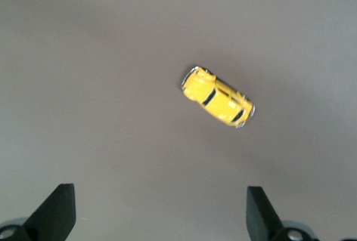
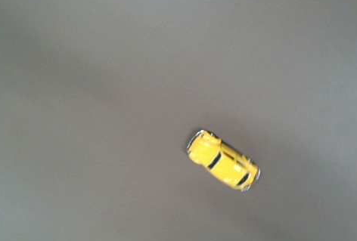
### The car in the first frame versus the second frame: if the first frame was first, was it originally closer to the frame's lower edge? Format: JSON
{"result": "no"}

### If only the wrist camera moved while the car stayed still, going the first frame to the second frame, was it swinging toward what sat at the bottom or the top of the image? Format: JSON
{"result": "the top"}

